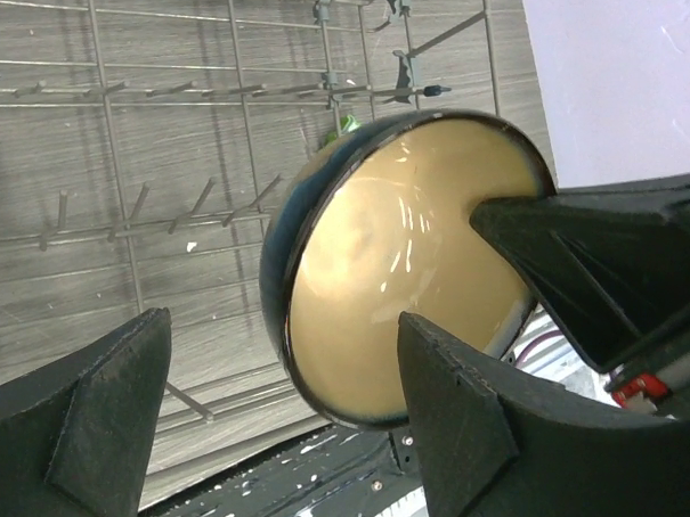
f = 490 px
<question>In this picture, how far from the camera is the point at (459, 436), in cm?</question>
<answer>Around 9.8 cm.</answer>
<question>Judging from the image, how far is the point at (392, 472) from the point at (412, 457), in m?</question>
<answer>Around 0.027 m.</answer>
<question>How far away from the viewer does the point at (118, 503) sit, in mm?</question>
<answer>Around 99 mm.</answer>
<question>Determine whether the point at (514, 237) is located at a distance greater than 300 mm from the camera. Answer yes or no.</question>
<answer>No.</answer>
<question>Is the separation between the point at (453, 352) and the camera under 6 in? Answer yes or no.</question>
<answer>Yes.</answer>
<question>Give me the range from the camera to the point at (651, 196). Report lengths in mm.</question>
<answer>Around 170 mm.</answer>
